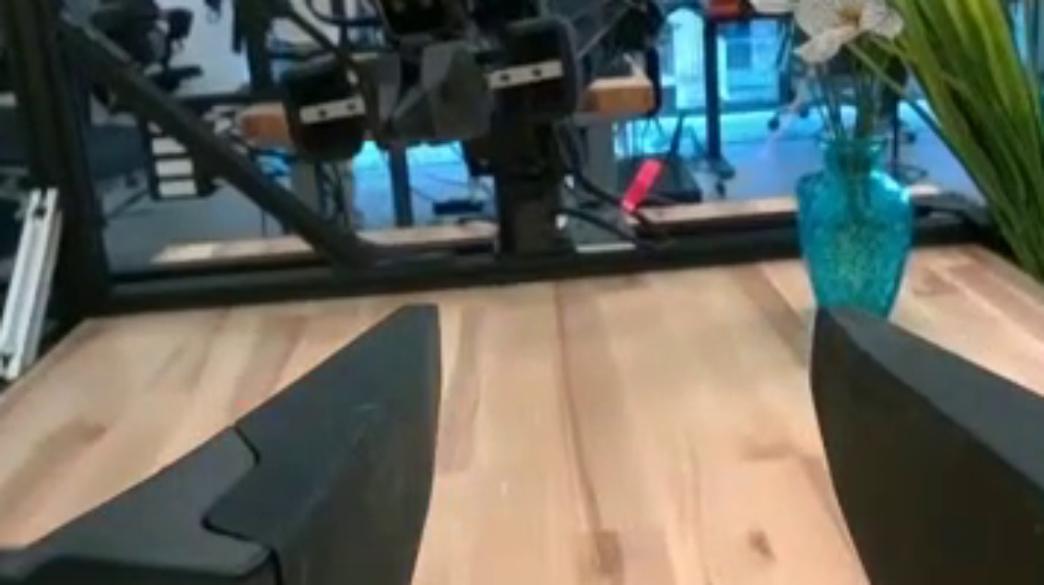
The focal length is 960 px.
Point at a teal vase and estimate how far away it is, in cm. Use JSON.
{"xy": [854, 201], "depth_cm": 61.4}
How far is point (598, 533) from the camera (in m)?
0.43
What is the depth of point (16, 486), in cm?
50.5
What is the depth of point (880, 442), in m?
0.09
